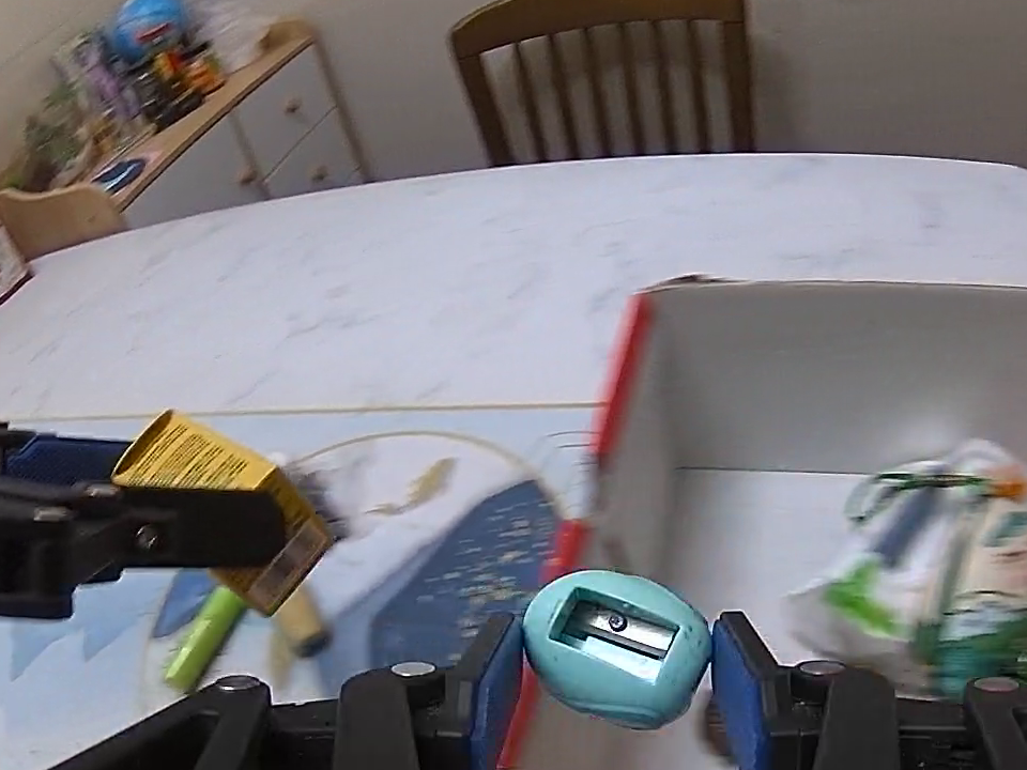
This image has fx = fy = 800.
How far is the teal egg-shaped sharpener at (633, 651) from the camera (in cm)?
14.2
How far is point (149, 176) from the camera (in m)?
0.87
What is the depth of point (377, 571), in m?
0.39
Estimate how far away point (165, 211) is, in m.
0.90
